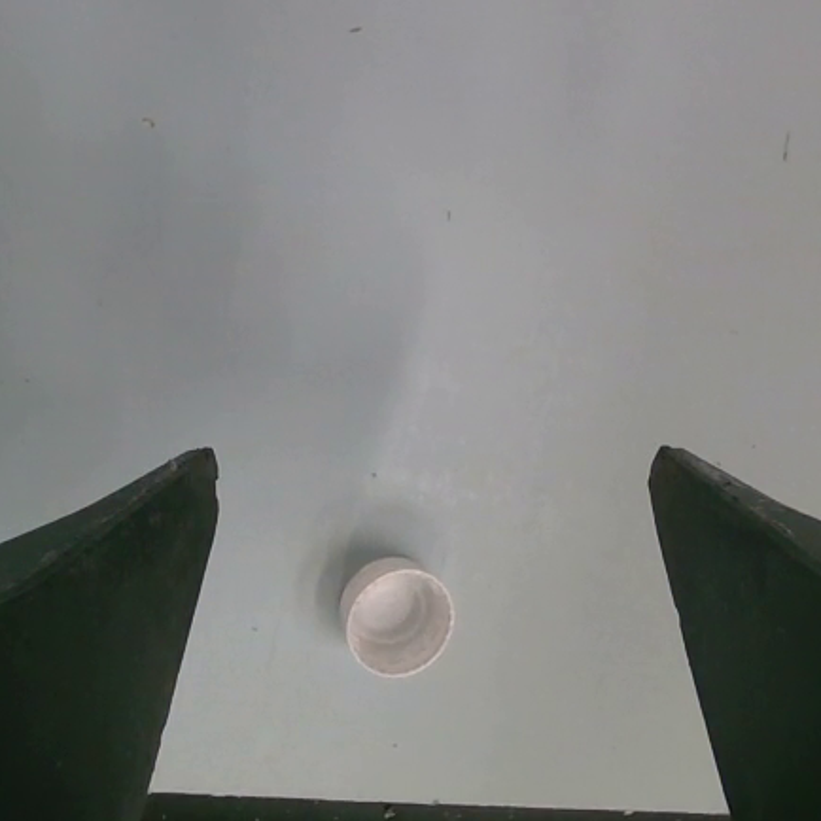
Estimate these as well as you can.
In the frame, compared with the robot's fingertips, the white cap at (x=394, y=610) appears lower.
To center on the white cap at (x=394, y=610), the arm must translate left.
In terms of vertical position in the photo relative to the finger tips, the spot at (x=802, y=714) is further down.
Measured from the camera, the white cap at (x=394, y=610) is 8 inches away.
